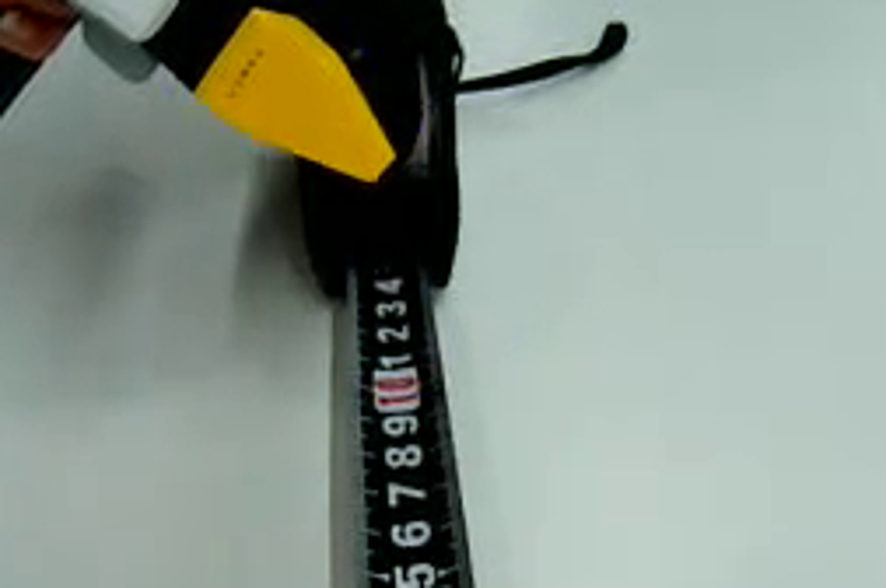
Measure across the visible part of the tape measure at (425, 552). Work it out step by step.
Real size: about 2.0 cm
Opposite edges: (357, 561), (468, 547)
Size in pixels = sqrt((468 - 357)^2 + (561 - 547)^2) = 112 px
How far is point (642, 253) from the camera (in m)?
0.235
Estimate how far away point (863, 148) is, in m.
0.280
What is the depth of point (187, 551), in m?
0.168
